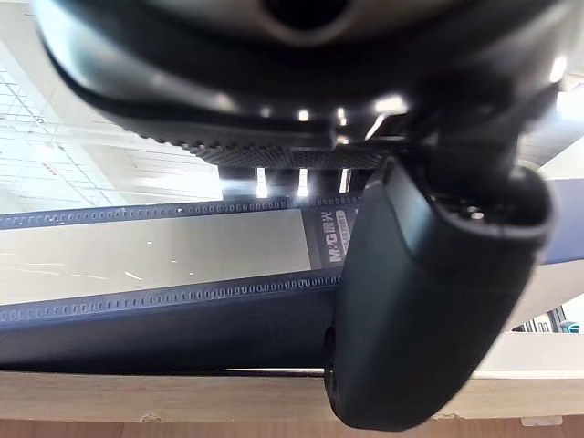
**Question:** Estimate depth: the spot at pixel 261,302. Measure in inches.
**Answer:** I'd say 3.0in.

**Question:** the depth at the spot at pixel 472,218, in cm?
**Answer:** 3.9cm from the camera.

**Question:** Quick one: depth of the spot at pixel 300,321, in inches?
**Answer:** Its depth is about 3.3in.

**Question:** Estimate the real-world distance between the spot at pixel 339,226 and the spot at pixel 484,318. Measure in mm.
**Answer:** Looks like 51mm.

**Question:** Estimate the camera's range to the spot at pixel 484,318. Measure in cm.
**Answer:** It's roughly 4.1cm from the lens.

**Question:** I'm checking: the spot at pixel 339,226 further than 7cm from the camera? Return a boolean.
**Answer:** true

